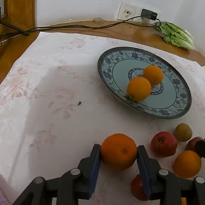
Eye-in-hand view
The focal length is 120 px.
**Question:** How much is the width of the orange at (119, 151) (inches)? Just the number.
**Answer:** 1.3

**Question:** Which object, the blue-patterned plate at (182, 90) or the orange at (119, 151), has more distance to the camera?
**Answer:** blue-patterned plate

**Question:** How far off is the pale flowered tablecloth at (41, 103) from whoever took this picture (inches)? Just the number.
**Answer:** 5.5

